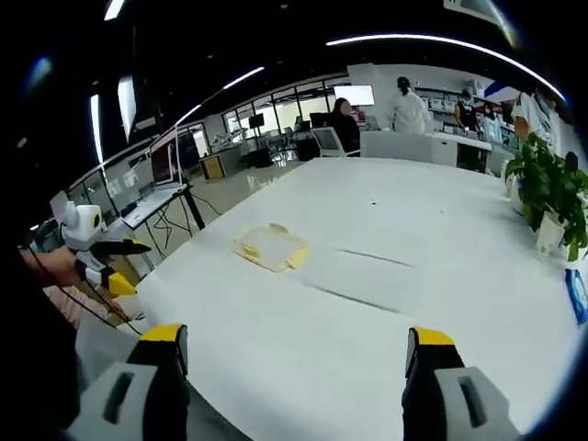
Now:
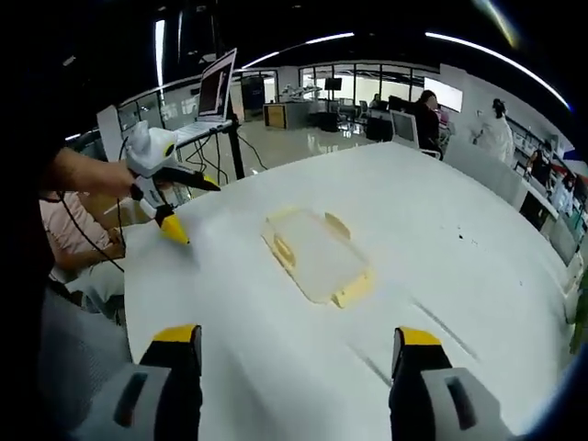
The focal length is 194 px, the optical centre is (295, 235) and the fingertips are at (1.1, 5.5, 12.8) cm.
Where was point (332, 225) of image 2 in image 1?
[275, 230]
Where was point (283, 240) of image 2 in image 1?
[248, 245]
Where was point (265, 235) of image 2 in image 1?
[235, 249]
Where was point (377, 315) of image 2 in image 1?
[319, 264]
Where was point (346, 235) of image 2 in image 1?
[286, 232]
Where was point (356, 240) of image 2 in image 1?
[293, 232]
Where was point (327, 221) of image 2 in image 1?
[272, 229]
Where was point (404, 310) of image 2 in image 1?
[335, 256]
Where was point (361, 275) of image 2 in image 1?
[300, 247]
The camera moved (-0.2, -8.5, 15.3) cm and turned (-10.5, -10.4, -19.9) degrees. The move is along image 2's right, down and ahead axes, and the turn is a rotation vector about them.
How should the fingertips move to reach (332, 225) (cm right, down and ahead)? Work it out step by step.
Match in image 1: (275, 230)
Lens distortion: small
With the camera's turn undone = (275, 230) rotated by (10.5, 10.4, 19.9) degrees = (319, 194)
Parallax in y = 194 - 225 = -31 px
Pixels from centre = 194 - 235 = -41 px
Depth = (focal length * move down - pixels from centre * move ahead) / parallax = (194 * (-8.5) - (-41) * 15.3) / (-31) = (-1649 - (-627.3)) / (-31) = -1021.7 / (-31) = 33.0 cm
Right of the camera = (x - centre x) * depth / focal length = (332 - 295) * 33.0 / 194 = 6.3 cm
Down from the camera = (y - centre y) * depth / focal length = (225 - 235) * 33.0 / 194 = -1.7 cm
From the fingertips = (right, down, depth) - fingertips = (6.3, -1.7, 33.0) - (1.1, 5.5, 12.8) = (5.2, -7.2, 20.2) cm
Would the fingertips close on that exact spot? no
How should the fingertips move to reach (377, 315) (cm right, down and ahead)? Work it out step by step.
Match in image 1: (319, 264)
Lens distortion: too large to triangulate
Depth: about 20.6 cm
Right of the camera: about 9.9 cm
Down from the camera: about 9.8 cm
From the fingertips = (right, down, depth) - fingertips = (9.9, 9.8, 20.6) - (1.1, 5.5, 12.8) = (8.8, 4.3, 7.8) cm
Would the fingertips close on that exact spot? no
